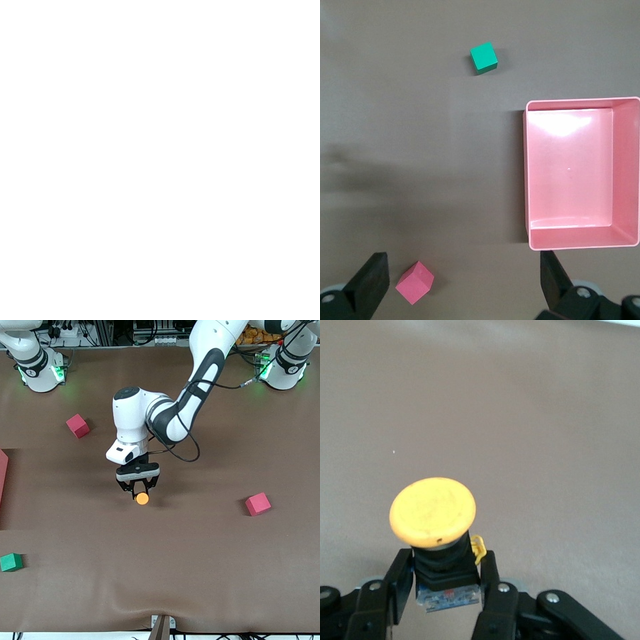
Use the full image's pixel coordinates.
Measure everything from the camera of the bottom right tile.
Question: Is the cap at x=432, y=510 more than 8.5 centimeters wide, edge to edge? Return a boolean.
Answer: False

